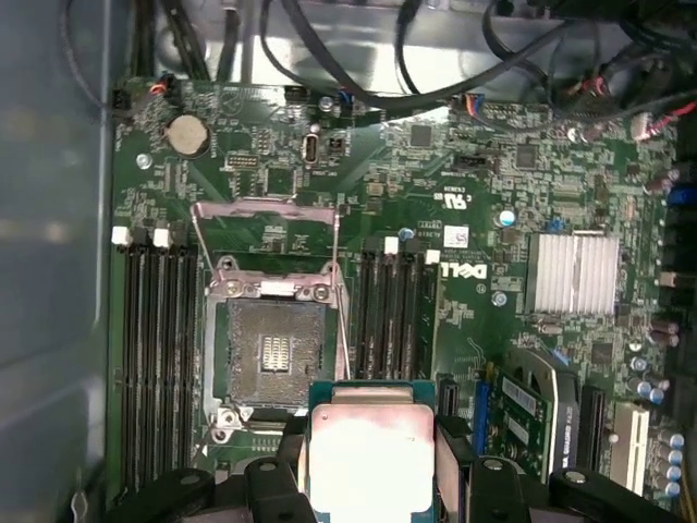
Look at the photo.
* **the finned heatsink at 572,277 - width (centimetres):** 4.7
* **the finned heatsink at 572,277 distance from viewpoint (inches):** 9.1
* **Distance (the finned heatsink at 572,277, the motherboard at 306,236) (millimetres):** 145
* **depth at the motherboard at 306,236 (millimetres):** 235
